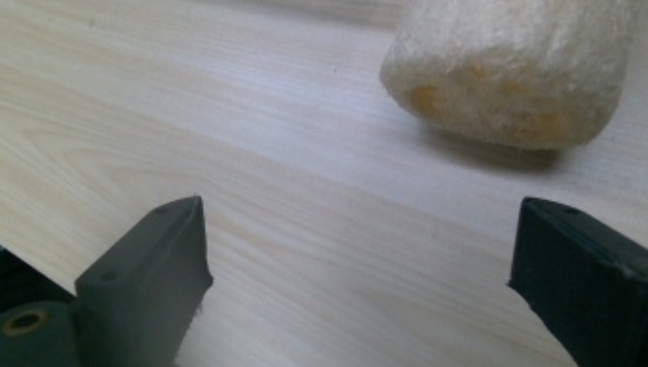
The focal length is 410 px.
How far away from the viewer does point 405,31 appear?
0.385 ft

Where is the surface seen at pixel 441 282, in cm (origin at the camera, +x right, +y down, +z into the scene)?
(4.5, 3.8, 15.6)

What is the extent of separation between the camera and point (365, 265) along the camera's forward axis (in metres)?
0.169

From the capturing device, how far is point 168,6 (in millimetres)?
230

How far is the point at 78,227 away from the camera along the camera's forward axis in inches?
9.25

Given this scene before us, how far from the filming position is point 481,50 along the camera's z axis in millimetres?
100

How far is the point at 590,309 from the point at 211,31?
20.4 cm

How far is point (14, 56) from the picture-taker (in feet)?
0.918

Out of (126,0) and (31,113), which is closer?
(126,0)

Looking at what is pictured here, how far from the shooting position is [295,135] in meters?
0.189

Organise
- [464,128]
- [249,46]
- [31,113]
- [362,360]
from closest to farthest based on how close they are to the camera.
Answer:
1. [464,128]
2. [362,360]
3. [249,46]
4. [31,113]

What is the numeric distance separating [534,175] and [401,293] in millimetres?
66

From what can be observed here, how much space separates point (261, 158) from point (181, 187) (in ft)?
0.157

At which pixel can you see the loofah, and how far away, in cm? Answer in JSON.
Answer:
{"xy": [514, 52], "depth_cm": 9.7}

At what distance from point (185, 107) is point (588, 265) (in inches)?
7.61

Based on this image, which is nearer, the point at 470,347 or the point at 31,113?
the point at 470,347

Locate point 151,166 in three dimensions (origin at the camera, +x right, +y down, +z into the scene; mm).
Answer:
(-92, -9, 220)

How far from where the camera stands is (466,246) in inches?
6.10
